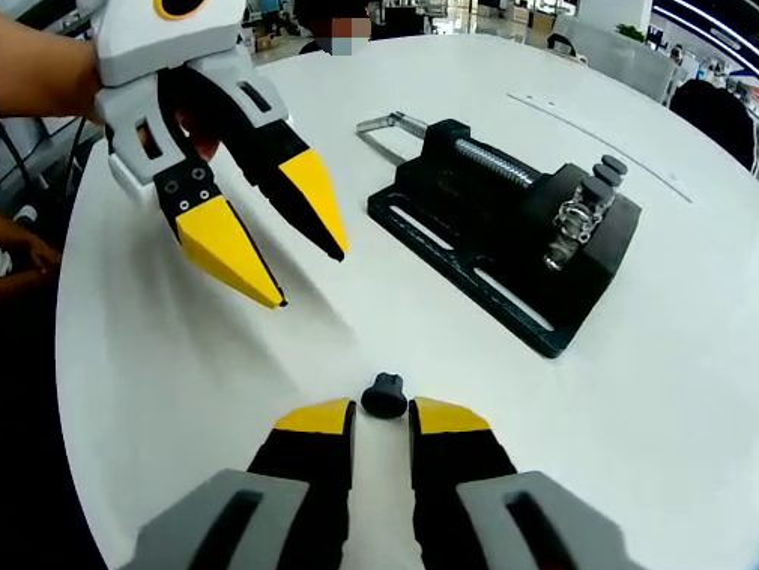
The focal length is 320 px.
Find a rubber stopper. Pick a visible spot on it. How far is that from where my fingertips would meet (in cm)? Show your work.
Where the fingertips would meet: at (390, 395), depth ≈ 12.5 cm
Rubber stopper: at (384, 394), depth ≈ 11.7 cm
Ahead = object depth − fingertip depth = 11.7 − 12.5 = -0.8 cm
Right of the fingertips ≈ -0.3 cm
Down from the fingertips ≈ -0.4 cm
Straight-line distance = √(ahead² + right² + down²) = √((-0.8)² + (-0.3)² + (-0.4)²) = 0.9 cm
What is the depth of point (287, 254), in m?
0.186
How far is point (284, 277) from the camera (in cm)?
17.4
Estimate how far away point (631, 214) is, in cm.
14.6
